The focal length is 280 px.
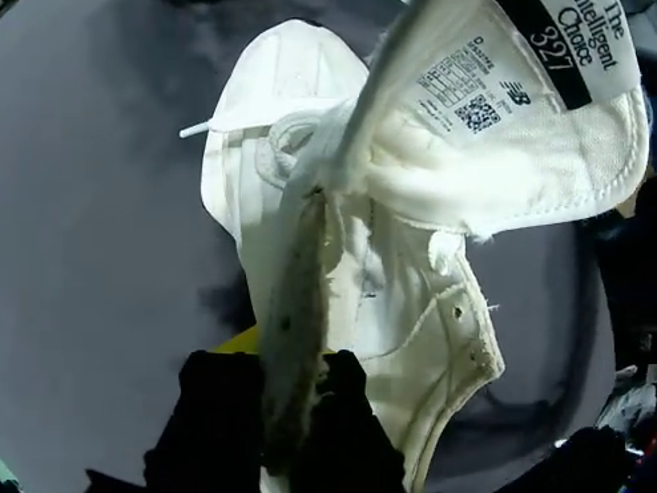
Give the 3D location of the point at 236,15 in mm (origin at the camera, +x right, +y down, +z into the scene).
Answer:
(-89, -247, 214)

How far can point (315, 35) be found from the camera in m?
0.227

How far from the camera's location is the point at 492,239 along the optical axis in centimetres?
24.9

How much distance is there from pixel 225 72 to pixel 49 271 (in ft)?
0.842

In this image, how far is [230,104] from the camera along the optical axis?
20.4 centimetres

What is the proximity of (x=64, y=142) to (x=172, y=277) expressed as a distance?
18.8 cm

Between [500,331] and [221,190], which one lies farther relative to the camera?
[500,331]

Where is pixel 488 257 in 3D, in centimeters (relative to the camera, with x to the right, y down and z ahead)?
(16.0, 1.3, 24.7)

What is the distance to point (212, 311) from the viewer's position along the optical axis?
0.198m

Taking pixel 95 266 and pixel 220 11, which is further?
pixel 220 11

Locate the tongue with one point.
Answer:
(522,53)

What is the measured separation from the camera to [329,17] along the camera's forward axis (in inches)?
9.19

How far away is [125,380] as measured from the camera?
0.581 ft

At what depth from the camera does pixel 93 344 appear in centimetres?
17.2

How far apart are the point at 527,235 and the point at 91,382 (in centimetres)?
46.9

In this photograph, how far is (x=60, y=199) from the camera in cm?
17.0

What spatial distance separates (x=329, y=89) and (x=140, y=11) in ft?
0.879
